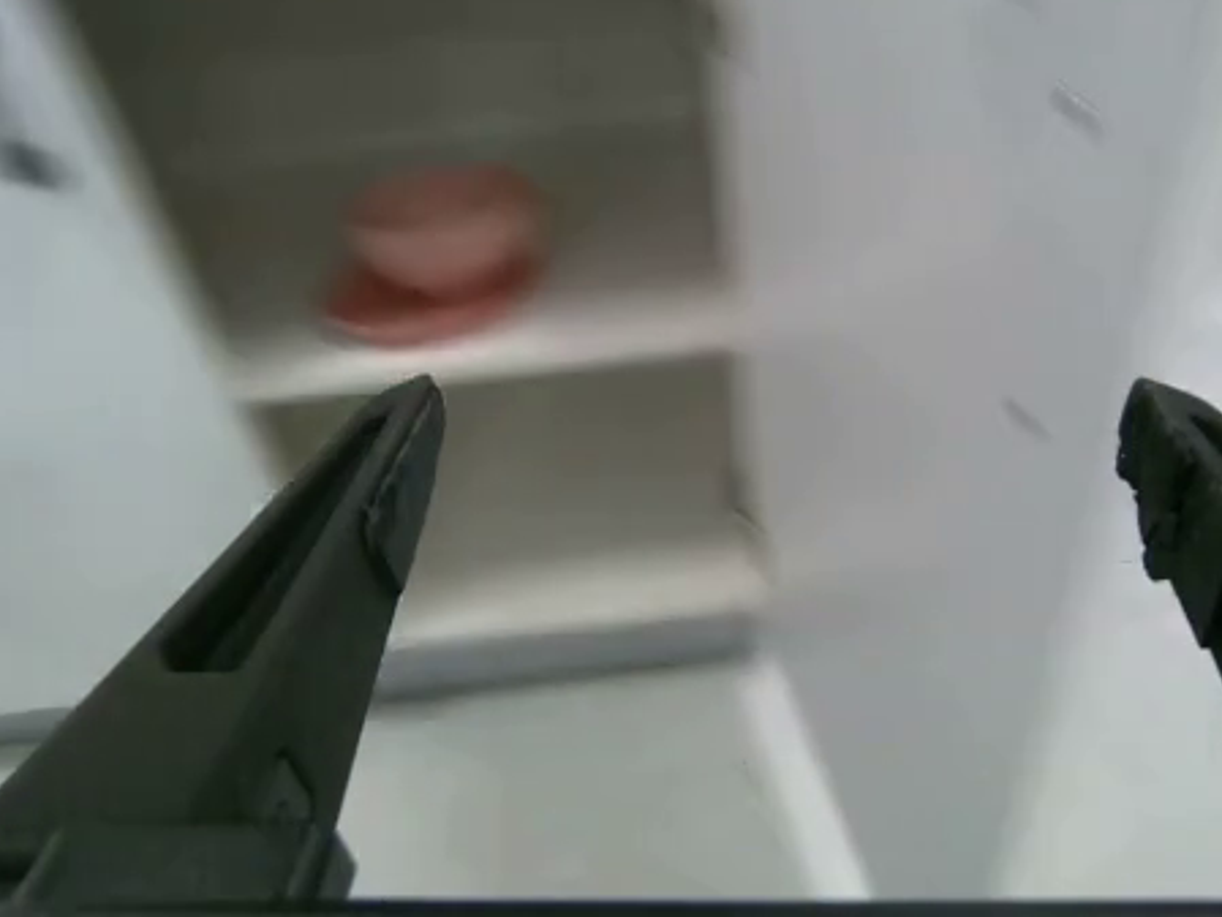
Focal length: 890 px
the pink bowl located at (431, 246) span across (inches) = 5.4
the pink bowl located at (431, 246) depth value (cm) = 65.3
